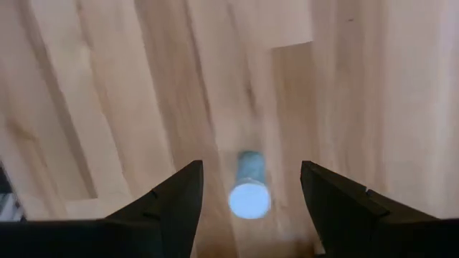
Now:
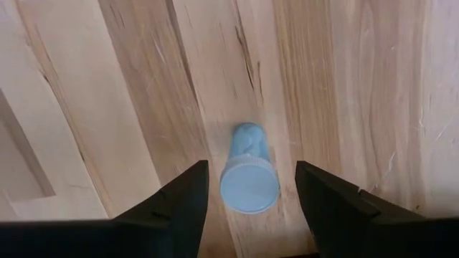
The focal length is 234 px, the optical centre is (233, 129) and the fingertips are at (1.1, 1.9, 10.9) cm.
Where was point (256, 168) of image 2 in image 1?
[255, 187]
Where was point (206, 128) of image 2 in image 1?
[220, 155]
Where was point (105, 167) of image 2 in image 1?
[139, 178]
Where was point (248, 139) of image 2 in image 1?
[251, 164]
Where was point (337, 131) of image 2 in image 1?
[320, 162]
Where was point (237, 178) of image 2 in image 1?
[241, 194]
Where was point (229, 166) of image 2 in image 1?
[235, 185]
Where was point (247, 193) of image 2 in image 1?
[248, 204]
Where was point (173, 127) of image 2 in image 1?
[194, 152]
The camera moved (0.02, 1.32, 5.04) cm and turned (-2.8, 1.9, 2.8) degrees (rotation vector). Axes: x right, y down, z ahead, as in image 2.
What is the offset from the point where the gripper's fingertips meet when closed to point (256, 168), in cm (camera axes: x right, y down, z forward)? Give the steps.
Match in image 1: (255, 187)
Lens distortion: small
With the camera's turn undone = (255, 187) rotated by (2.8, -1.9, -2.8) degrees = (249, 174)
Shift in x = 249 − 256 = -7 px, too small to triangulate
Depth by eye ≈ 10.0 cm
Right of the camera = (x − centre x) × depth / focal length = (256 − 233) × 10.0 / 234 = 1.0 cm
Down from the camera = (y − centre y) × depth / focal length = (168 − 129) × 10.0 / 234 = 1.7 cm
From the fingertips = (right, down, depth) − fingertips = (1.0, 1.7, 10.0) − (1.1, 1.9, 10.9) = (-0.1, -0.2, -0.9) cm
Between the fingers? yes
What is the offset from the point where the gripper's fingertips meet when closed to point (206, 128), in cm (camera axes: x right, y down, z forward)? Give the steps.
Match in image 1: (220, 155)
Lens distortion: small, but the parallax is too slight for a reliable depth
Depth by eye ≈ 16.0 cm
Right of the camera = (x − centre x) × depth / focal length = (206 − 233) × 16.0 / 234 = -1.8 cm
Down from the camera = (y − centre y) × depth / focal length = (128 − 129) × 16.0 / 234 = -0.1 cm
From the fingertips = (right, down, depth) − fingertips = (-1.8, -0.1, 16.0) − (1.1, 1.9, 10.9) = (-2.9, -2.0, 5.1) cm
Between the fingers? no
